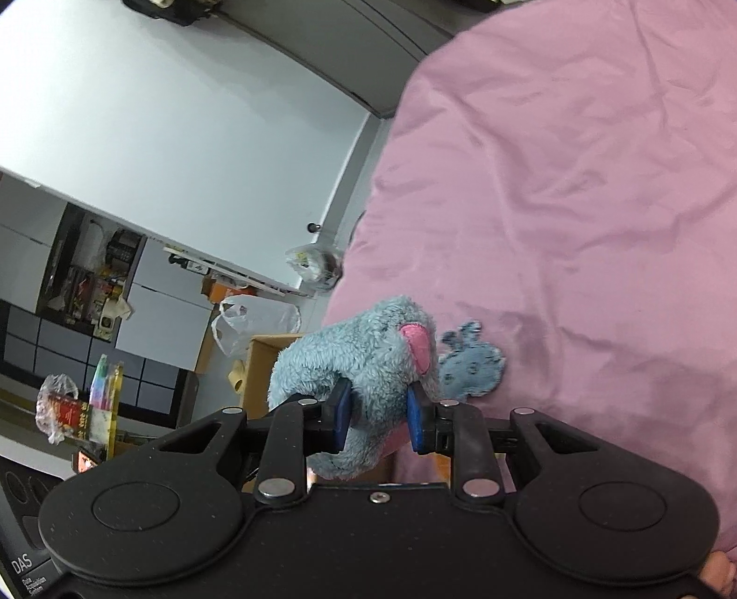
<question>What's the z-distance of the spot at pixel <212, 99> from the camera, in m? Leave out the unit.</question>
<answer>1.071</answer>
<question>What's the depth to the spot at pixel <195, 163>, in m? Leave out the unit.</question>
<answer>1.093</answer>
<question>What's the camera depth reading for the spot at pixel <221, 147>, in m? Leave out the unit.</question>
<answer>1.139</answer>
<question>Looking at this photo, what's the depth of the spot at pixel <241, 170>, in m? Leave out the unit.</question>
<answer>1.205</answer>
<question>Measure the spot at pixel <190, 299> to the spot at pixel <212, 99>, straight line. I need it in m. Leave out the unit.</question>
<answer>1.520</answer>
